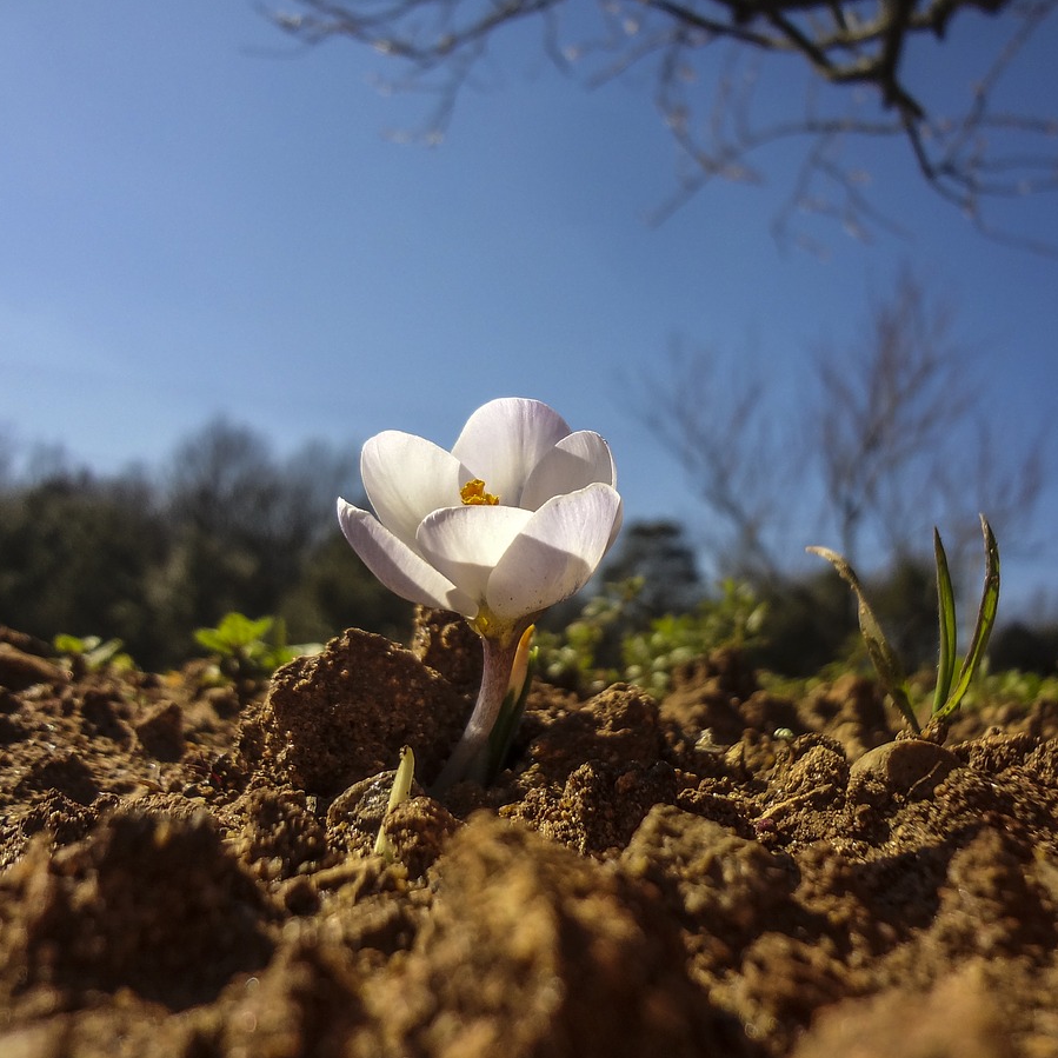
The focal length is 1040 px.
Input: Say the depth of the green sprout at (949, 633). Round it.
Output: 0.21 m
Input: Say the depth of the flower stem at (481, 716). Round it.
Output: 0.19 m
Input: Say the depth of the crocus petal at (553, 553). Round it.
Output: 0.17 m
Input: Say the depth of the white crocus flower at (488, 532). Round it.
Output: 0.17 m
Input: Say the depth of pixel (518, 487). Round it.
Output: 0.20 m
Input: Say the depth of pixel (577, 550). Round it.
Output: 0.17 m
